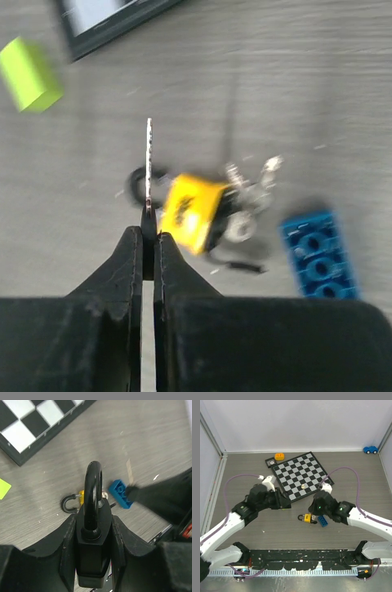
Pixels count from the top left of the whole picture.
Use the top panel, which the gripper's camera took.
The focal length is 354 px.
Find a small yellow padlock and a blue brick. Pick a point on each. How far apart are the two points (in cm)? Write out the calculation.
Small yellow padlock: pixel (192, 211), depth: about 23.0 cm
Blue brick: pixel (316, 255), depth: about 21.3 cm
Gap across the image: about 7.8 cm
Depth gap = 23.0 - 21.3 = 1.7 cm
Total distance = sqrt(gap across the image^2 + depth gap^2) = sqrt(7.8^2 + 1.7^2) = 8.0 cm
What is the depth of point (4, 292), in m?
0.354
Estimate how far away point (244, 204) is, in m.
0.244
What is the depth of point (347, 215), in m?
0.220
